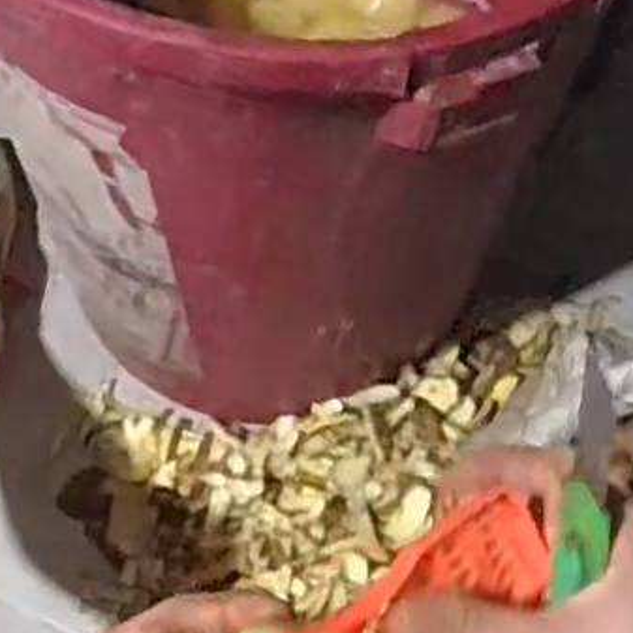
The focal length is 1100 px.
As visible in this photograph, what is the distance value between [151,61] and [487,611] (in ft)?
0.957

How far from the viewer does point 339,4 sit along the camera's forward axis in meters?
0.946

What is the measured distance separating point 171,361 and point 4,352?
23.6cm

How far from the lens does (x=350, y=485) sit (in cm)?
89.2

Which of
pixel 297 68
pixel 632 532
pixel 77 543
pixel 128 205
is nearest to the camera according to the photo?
pixel 632 532

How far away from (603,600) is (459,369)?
0.585 meters

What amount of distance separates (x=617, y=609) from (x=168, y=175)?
0.353m

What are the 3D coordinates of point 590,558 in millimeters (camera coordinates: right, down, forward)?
(94, 83, 373)

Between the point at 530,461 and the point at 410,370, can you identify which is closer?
the point at 530,461

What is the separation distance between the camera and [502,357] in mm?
994

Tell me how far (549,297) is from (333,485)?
31.6 cm

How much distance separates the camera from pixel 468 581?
404 mm

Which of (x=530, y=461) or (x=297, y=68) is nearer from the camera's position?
(x=530, y=461)

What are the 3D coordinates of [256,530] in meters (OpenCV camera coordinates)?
(-0.050, 0.176, 0.899)

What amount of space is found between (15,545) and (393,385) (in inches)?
13.52

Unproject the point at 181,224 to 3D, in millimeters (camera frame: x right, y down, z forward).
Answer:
(-80, -54, 653)

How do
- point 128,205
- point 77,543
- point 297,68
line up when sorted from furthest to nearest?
point 77,543, point 128,205, point 297,68

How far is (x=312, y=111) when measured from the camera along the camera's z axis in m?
0.528

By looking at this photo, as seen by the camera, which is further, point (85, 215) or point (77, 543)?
point (77, 543)

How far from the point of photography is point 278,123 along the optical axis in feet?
1.774

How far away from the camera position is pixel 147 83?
54.0cm

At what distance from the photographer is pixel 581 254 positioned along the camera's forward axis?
1.104 metres

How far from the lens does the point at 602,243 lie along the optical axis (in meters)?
1.109
